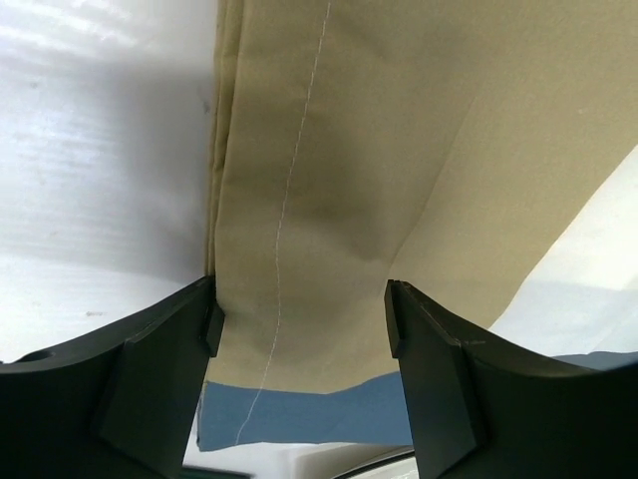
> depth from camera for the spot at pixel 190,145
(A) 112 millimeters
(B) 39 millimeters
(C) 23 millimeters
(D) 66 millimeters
A
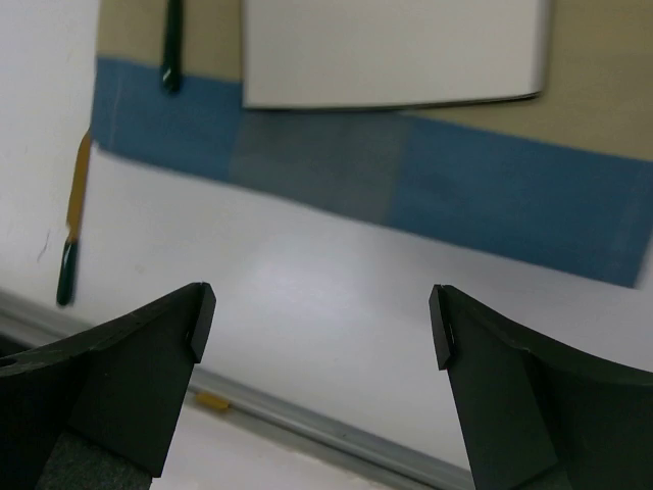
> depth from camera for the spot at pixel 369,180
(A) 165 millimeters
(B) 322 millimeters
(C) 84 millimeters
B
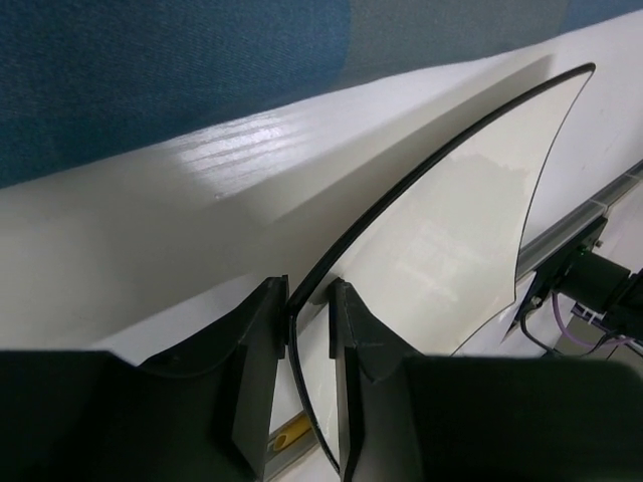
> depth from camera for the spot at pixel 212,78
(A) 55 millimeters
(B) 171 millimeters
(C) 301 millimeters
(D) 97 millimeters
D
